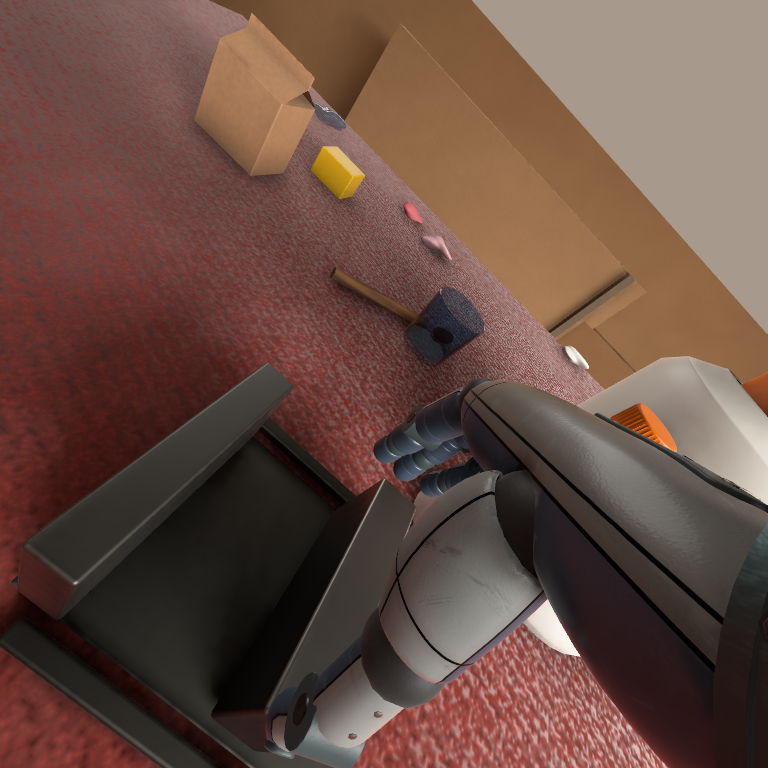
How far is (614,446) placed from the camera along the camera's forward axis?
0.233 ft

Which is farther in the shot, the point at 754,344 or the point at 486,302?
the point at 754,344

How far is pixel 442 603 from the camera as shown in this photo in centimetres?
7.7

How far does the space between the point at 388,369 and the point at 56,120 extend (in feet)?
1.15

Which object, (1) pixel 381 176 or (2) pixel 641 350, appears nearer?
(1) pixel 381 176

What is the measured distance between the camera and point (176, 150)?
0.39 m

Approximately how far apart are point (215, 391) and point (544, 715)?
0.34 metres

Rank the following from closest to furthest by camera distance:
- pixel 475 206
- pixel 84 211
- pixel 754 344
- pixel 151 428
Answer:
pixel 151 428 < pixel 84 211 < pixel 475 206 < pixel 754 344

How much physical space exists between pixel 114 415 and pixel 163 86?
440 millimetres

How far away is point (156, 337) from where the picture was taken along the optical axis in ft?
0.84

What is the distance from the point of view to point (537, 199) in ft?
4.62

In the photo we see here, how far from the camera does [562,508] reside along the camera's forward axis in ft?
0.22

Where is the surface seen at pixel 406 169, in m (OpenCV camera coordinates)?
(0.090, -0.857, 1.515)

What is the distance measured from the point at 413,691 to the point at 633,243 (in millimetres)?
1964

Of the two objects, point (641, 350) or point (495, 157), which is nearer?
point (495, 157)

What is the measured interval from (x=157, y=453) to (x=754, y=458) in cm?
31.4

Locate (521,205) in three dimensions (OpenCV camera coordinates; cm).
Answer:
(52.0, -67.6, 143.6)

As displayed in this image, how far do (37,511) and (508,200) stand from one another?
160.7cm

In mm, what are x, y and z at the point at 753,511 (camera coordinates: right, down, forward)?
(56, 19, 57)

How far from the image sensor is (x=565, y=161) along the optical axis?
61.09 inches

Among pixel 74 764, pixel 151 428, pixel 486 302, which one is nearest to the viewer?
pixel 74 764

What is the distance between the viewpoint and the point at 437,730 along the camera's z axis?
0.23 m

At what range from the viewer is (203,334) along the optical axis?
0.28 meters
